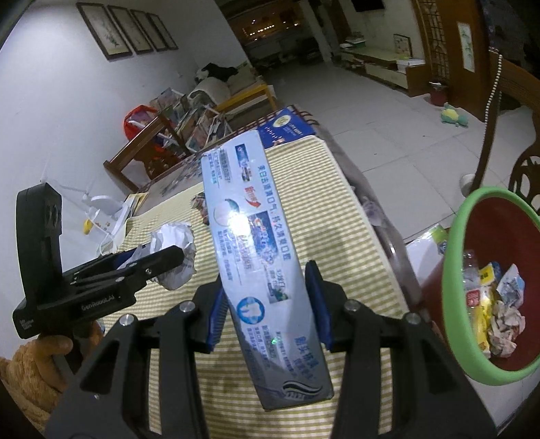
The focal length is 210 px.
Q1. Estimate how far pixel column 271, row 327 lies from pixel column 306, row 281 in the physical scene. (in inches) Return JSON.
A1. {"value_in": 1.2}

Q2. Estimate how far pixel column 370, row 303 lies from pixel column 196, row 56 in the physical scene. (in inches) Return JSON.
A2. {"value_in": 153.3}

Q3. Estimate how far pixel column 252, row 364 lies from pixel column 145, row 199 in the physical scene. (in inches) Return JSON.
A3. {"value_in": 31.5}

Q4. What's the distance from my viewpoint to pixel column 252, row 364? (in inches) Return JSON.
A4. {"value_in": 3.4}

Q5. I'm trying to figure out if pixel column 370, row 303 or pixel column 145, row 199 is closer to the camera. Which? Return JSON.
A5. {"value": "pixel column 370, row 303"}

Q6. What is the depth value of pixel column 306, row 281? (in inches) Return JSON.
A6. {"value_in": 4.1}

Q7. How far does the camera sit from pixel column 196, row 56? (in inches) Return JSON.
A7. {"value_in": 100.9}

